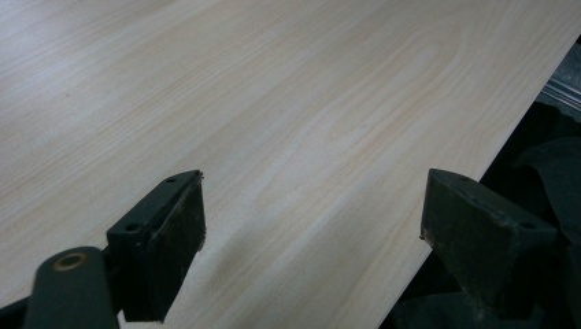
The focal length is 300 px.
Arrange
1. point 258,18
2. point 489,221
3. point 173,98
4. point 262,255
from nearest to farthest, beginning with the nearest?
point 489,221 → point 262,255 → point 173,98 → point 258,18

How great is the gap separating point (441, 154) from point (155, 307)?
0.137 m

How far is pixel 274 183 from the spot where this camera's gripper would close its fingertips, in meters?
0.028

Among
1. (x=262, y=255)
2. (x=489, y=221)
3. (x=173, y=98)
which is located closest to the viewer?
(x=489, y=221)

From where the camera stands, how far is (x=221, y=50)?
6.96 inches

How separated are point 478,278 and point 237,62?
0.154 metres

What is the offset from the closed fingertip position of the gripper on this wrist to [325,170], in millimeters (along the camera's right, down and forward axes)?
(7, -5, 27)

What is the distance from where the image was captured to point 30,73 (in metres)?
0.164

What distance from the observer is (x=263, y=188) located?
135 millimetres

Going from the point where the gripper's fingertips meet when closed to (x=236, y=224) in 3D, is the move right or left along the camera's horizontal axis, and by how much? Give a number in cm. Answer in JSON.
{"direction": "left", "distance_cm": 3.3}

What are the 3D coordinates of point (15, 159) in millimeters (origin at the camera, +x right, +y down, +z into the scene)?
(-128, -2, 138)

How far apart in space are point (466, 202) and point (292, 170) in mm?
79

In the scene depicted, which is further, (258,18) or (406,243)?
(258,18)

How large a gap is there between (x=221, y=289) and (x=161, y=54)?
13.7 centimetres

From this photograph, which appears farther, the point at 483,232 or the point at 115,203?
the point at 115,203

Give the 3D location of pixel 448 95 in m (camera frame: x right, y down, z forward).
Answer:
(0.088, -0.039, 0.165)

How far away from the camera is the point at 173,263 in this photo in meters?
0.076

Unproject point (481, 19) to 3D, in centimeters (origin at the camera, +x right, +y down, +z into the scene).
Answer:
(12.8, -9.7, 19.8)

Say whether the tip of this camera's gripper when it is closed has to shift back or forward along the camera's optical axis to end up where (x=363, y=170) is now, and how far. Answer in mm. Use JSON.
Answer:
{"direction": "forward", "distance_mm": 27}

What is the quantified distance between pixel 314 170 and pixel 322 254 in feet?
0.126

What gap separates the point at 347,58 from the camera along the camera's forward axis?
0.176m

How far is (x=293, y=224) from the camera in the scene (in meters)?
0.127

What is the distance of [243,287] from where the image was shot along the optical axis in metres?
0.115

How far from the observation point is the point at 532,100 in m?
0.165

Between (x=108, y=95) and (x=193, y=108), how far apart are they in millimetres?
48

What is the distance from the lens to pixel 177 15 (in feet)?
0.625

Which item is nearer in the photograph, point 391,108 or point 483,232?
point 483,232
